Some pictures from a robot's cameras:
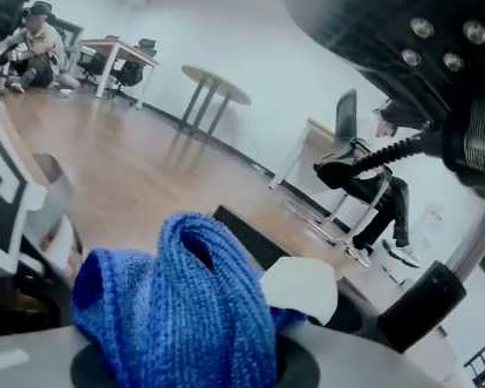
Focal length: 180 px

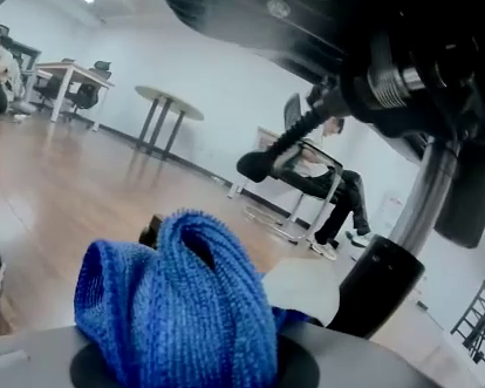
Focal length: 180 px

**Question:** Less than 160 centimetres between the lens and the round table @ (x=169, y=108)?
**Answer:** Nope.

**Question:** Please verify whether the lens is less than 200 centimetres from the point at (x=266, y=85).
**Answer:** Nope.

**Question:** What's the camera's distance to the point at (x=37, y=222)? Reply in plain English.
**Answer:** From the viewpoint of this photo, the point at (x=37, y=222) is 20.8 centimetres away.

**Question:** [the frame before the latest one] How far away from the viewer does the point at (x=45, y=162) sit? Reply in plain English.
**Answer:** Looking through the camera, the point at (x=45, y=162) is about 9.8 centimetres away.

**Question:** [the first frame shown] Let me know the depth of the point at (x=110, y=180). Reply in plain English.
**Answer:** Along the camera's viewing axis, the point at (x=110, y=180) is 38.5 centimetres out.

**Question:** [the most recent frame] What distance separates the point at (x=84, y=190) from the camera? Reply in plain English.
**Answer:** The distance from the camera to the point at (x=84, y=190) comes out to 43.6 centimetres.

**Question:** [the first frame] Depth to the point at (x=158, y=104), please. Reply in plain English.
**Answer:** The depth of the point at (x=158, y=104) is 256.2 centimetres.

